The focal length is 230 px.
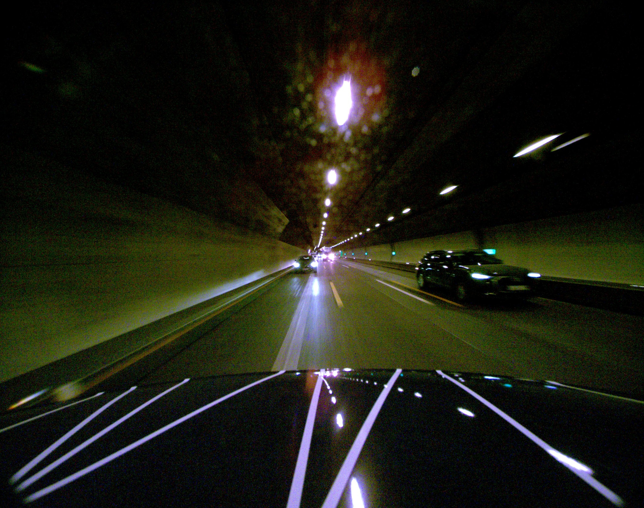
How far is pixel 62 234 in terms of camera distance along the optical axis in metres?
3.67

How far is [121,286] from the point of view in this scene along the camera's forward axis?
465 cm

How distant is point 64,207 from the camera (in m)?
3.66

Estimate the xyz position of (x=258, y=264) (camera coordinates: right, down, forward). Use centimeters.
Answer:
(-430, 51, 1490)

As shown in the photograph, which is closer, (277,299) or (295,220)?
(277,299)

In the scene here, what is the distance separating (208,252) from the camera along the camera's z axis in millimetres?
8432

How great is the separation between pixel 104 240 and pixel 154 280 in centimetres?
152

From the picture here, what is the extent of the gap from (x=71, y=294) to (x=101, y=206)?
1.64m

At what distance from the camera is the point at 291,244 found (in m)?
31.3

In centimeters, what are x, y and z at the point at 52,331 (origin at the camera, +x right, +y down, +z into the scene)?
(-402, 111, 335)

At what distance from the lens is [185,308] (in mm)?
6429

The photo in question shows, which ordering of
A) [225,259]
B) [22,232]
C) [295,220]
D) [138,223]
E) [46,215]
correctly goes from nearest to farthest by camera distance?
[22,232]
[46,215]
[138,223]
[225,259]
[295,220]

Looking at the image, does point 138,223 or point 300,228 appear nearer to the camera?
point 138,223

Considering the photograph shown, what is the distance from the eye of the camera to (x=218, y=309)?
686 centimetres

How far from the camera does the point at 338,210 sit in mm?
18991

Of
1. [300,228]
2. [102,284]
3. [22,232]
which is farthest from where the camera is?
[300,228]

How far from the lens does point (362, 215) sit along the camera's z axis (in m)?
22.4

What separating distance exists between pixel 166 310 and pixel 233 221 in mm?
5409

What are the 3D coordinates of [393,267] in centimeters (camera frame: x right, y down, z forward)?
(648, 99, 2079)

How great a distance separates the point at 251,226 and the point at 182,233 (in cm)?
610

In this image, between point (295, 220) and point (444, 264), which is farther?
point (295, 220)

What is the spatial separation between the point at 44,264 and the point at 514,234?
1853 centimetres

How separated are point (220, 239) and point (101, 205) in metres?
5.23
